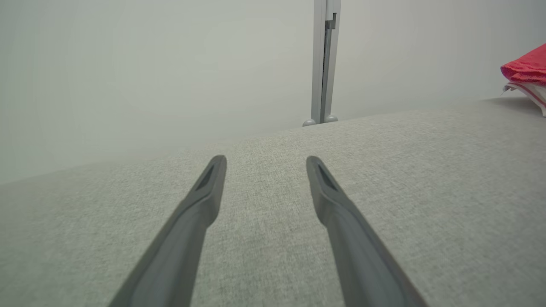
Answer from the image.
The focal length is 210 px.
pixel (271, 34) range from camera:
49.0 cm
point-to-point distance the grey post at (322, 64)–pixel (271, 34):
15.6 cm
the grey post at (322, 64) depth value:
55.2 cm
